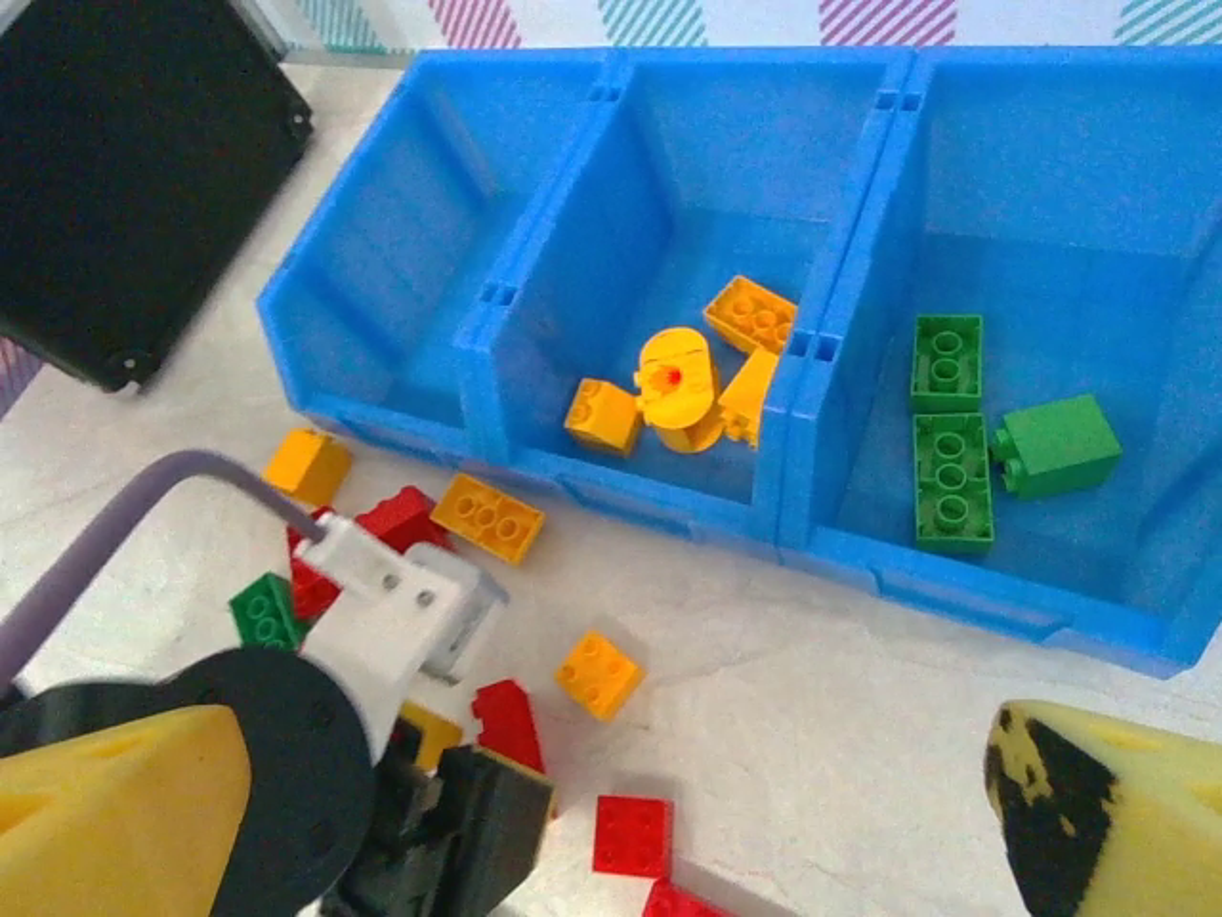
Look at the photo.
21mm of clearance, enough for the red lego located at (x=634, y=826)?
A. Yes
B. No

B

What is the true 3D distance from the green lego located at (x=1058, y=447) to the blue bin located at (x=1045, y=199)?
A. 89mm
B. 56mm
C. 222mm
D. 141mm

D

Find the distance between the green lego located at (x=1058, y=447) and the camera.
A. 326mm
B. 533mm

A

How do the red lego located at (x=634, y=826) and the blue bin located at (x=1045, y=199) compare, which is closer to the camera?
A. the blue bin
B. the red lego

B

